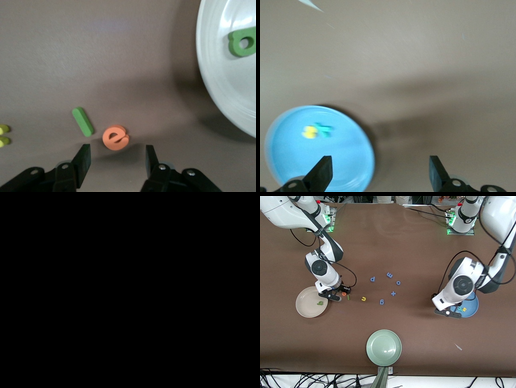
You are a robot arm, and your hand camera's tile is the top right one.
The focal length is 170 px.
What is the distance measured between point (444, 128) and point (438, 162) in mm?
166

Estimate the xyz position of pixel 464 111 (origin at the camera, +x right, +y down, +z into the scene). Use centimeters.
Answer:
(13.1, 2.7, 27.8)

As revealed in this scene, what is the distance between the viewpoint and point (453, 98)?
275mm

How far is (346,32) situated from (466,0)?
19.4 centimetres

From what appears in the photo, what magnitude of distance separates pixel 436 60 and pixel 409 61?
44mm

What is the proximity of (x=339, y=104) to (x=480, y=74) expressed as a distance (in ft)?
0.805

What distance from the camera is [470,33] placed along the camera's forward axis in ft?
0.836

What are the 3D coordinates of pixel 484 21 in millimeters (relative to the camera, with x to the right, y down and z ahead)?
(150, -116, 250)

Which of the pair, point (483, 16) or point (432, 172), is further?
point (483, 16)

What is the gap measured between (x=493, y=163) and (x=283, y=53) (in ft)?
1.386

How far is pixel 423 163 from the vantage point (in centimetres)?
30.2

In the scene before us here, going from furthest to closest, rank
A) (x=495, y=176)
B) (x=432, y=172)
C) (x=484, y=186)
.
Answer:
1. (x=495, y=176)
2. (x=432, y=172)
3. (x=484, y=186)

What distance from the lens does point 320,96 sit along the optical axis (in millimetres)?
298

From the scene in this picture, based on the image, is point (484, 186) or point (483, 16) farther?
point (483, 16)

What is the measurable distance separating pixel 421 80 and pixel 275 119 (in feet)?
0.923

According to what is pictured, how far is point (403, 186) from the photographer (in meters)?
0.315

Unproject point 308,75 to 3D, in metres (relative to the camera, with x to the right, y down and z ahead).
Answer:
(-0.140, -0.036, 0.293)

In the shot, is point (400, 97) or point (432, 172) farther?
point (400, 97)

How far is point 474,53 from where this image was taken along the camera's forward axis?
0.260m

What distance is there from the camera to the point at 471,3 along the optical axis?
9.74 inches

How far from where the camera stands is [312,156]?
1.039 feet

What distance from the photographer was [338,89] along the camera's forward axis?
0.292 m

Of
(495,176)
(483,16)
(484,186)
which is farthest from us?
(495,176)
